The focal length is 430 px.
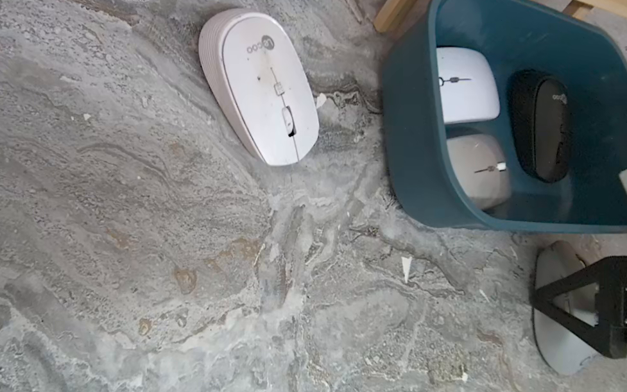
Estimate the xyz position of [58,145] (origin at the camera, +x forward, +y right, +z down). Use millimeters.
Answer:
(220, -137, -25)

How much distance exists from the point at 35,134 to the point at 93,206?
0.045 metres

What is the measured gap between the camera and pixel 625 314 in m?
0.318

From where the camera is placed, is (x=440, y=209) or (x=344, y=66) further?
(x=344, y=66)

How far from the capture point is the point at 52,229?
0.210 metres

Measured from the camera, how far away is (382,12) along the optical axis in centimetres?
34.9

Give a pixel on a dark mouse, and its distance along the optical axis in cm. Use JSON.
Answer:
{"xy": [540, 125], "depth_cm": 40.0}

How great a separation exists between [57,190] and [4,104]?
49mm

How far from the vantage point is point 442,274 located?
338 mm

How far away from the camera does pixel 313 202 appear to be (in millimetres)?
293

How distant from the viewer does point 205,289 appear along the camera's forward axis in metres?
0.243

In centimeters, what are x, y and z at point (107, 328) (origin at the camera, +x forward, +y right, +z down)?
(21.3, -10.9, 6.6)

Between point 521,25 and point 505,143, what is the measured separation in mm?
90

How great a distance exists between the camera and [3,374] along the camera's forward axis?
0.186 m

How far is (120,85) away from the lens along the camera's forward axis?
24.4cm

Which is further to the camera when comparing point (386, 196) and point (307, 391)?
point (386, 196)

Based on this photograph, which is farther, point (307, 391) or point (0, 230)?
point (307, 391)

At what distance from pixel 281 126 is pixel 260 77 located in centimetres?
3.0
